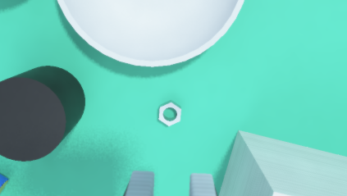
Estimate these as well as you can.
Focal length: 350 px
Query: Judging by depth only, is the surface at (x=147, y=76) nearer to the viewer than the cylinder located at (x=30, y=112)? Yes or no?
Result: No.
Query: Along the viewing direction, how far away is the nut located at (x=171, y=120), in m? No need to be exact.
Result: 0.21
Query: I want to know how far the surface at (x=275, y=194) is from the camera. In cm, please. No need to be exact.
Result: 14
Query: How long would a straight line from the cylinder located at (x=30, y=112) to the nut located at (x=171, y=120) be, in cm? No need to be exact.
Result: 8
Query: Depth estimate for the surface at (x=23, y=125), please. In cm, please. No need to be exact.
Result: 18
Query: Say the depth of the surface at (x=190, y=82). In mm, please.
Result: 212
